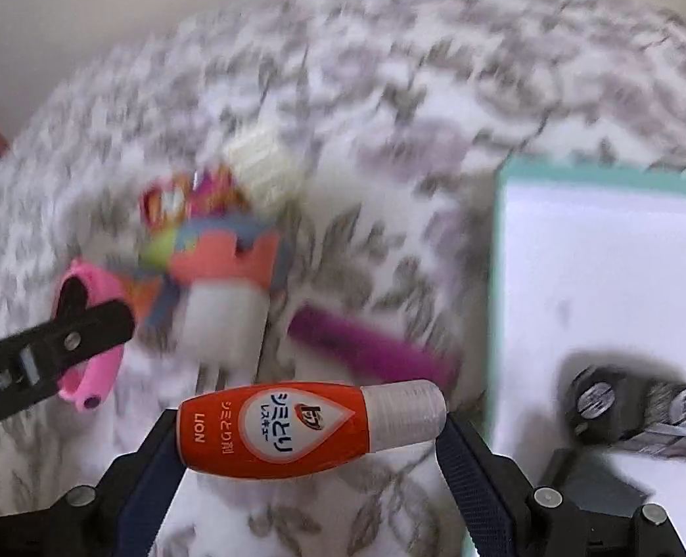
**Question:** Calculate the distance from the surface at [379, 533] to the white plug adapter near [224, 324]. Measure in mm. A rough figure will do.
**Answer:** roughly 121 mm

**Question:** Find out if the white plug adapter near [224, 324] is farther than 500 mm from the camera
Answer yes or no.
**Answer:** no

**Question:** farther from camera: the orange stain-remover bottle near [283, 429] or the surface at [26, 207]?
**Answer:** the surface at [26, 207]

**Question:** Which is farther away in this picture, the surface at [314, 67] or the surface at [252, 224]?
**Answer:** the surface at [314, 67]

**Question:** How far from the camera would you say the surface at [379, 533] is? Measure in mm. A rough figure will do.
**Answer:** roughly 148 mm

**Question:** What's the 3D distance the surface at [314, 67] to the surface at [179, 211]? Measure in mm. A rough figure will do.
**Answer:** roughly 178 mm

